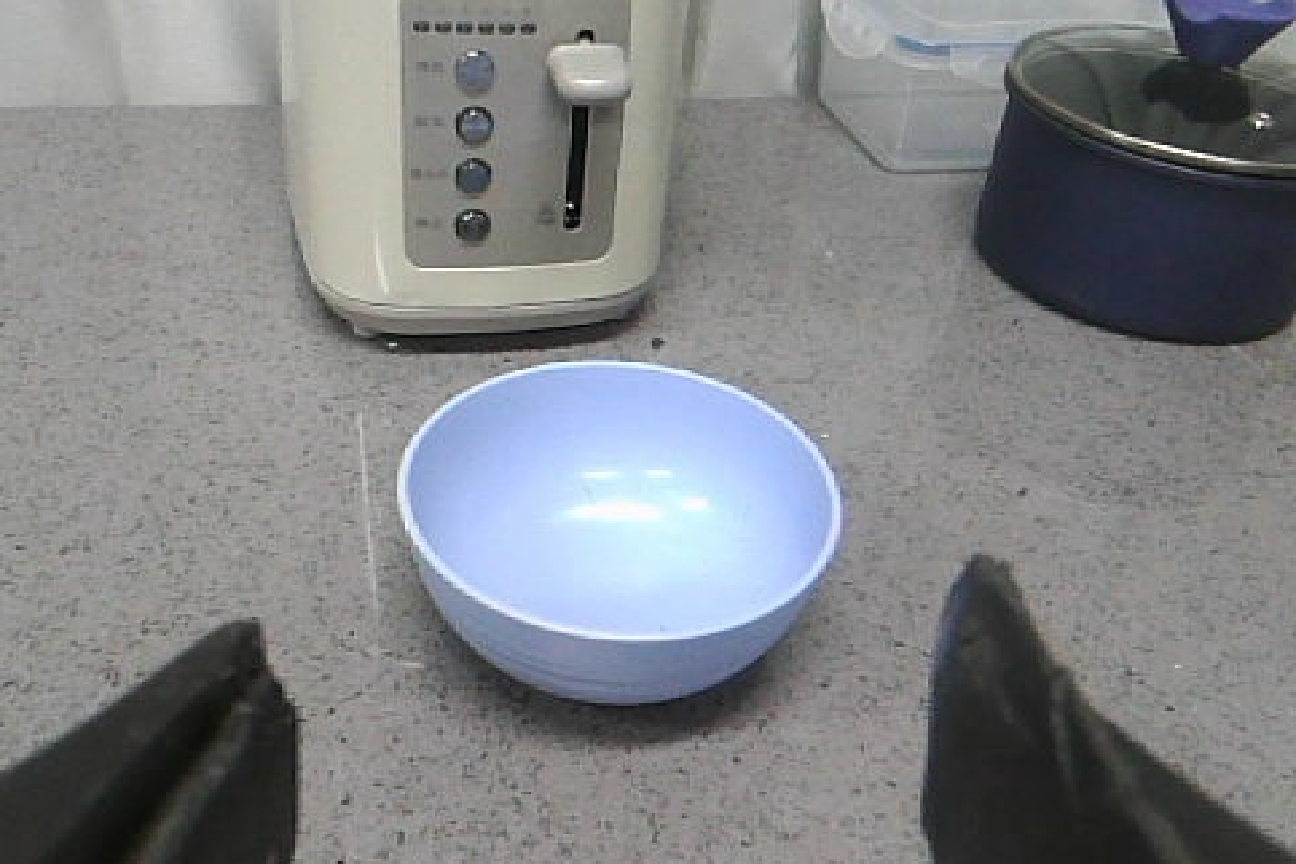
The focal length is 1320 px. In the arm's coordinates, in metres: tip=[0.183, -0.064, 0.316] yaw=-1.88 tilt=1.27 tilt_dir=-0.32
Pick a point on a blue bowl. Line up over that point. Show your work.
Blue bowl: pixel (621, 529)
Spot straight below the gripper: below the picture
Offset right in the picture ≈ 0.008 m
Offset up in the picture ≈ 0.268 m
Picture right, in the arm's axes = (cos(yaw), sin(yaw)) = (cos(-1.88), sin(-1.88)) = (-0.304, -0.953)
Picture up, in the arm's axes = (-sin(yaw), cos(yaw)) = (0.953, -0.304)
Move = offset right × picture right + offset up × picture up = 0.008 × (-0.304, -0.953) + 0.268 × (0.953, -0.304) = (0.253, -0.089) m
New position = tip + move = (0.183, -0.064) + (0.253, -0.089) = (0.436, -0.153) m
Length of the move = √(0.253² + (-0.089)²) = 0.268 m
Lined up to begin with (within 0.02 m)? 0.268 ≥ 0.02, so no
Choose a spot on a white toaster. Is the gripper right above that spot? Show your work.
White toaster: pixel (487, 89)
Spot straight below the gripper: below the picture
Offset right in the picture ≈ -0.048 m
Offset up in the picture ≈ 0.383 m
Picture right, in the arm's axes = (cos(yaw), sin(yaw)) = (cos(-1.88), sin(-1.88)) = (-0.304, -0.953)
Picture up, in the arm's axes = (-sin(yaw), cos(yaw)) = (0.953, -0.304)
Move = offset right × picture right + offset up × picture up = -0.048 × (-0.304, -0.953) + 0.383 × (0.953, -0.304) = (0.380, -0.071) m
New position = tip + move = (0.183, -0.064) + (0.380, -0.071) = (0.563, -0.135) m
Length of the move = √(0.380² + (-0.071)²) = 0.387 m
Lined up (within 0.02 m)? 0.387 ≥ 0.02, so no
